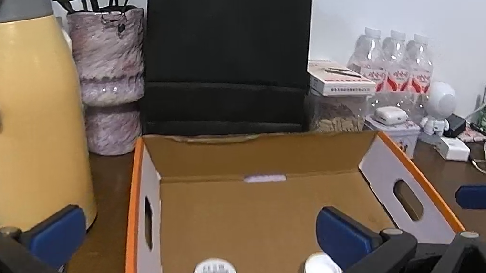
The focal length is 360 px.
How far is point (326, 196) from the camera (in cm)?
43.9
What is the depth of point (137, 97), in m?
0.557
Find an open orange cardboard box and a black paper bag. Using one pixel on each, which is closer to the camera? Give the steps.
Open orange cardboard box: at (411, 191), depth ≈ 37.1 cm
Black paper bag: at (229, 44), depth ≈ 53.0 cm
Depths: 37.1 < 53.0
Answer: open orange cardboard box
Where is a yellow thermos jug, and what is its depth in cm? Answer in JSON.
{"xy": [25, 96], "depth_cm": 30.4}
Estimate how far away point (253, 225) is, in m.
0.394
